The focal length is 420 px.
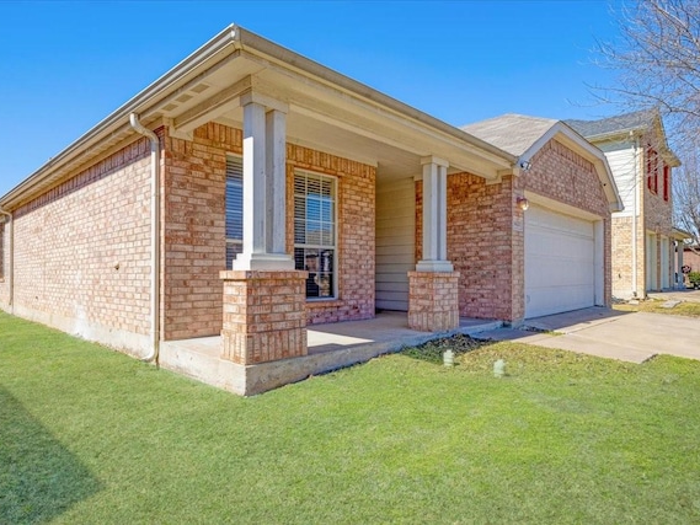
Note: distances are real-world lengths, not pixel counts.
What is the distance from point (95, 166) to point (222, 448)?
19.7ft

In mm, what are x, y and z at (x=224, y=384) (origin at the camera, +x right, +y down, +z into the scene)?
(-1278, 1236, 4248)

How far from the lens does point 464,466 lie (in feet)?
9.04

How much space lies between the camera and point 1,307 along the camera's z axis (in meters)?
12.9

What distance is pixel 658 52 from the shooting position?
619 cm

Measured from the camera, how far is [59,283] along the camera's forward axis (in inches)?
332

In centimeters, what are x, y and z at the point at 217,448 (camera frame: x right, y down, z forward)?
(-96, 134, 303)

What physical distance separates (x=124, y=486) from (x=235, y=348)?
5.78 feet

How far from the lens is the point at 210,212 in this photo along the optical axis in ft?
18.7

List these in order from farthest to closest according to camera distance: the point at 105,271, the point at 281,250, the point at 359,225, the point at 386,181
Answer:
1. the point at 386,181
2. the point at 359,225
3. the point at 105,271
4. the point at 281,250

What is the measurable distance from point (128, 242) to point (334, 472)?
4754mm

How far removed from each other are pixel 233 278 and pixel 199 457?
1783 millimetres

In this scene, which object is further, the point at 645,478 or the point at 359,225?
the point at 359,225

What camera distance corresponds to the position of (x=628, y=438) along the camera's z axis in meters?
3.23

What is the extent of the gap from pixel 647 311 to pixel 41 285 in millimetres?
15892

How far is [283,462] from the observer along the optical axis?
2813 millimetres

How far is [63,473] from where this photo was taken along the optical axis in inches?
104

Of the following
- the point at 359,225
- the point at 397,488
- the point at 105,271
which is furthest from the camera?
the point at 359,225

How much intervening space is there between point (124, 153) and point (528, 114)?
9682mm

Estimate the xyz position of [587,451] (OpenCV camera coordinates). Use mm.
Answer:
(1637, 1308, 2977)

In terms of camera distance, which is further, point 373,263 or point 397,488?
point 373,263

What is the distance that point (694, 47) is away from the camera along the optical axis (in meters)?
5.99

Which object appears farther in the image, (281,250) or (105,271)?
(105,271)
